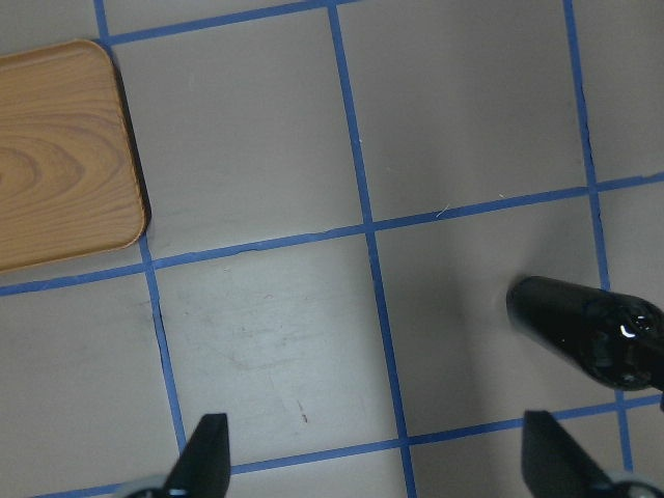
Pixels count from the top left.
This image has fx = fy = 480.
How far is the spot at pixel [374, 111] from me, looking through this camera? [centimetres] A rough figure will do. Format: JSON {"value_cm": 50}
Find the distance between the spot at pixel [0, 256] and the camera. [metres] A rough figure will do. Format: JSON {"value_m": 0.51}
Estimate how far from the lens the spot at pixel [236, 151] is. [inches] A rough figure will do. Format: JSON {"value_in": 20}
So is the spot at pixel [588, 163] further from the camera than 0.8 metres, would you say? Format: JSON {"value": false}
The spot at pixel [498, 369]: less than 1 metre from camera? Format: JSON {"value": true}
